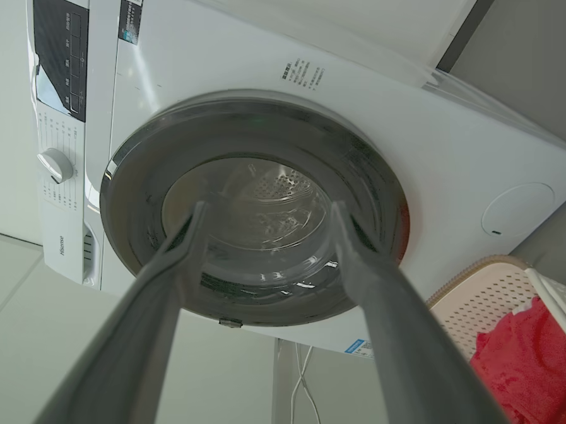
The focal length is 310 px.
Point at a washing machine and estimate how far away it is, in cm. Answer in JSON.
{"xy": [205, 106], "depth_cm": 36.8}
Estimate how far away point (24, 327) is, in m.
1.105
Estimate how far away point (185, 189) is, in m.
0.509
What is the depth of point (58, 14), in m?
0.375
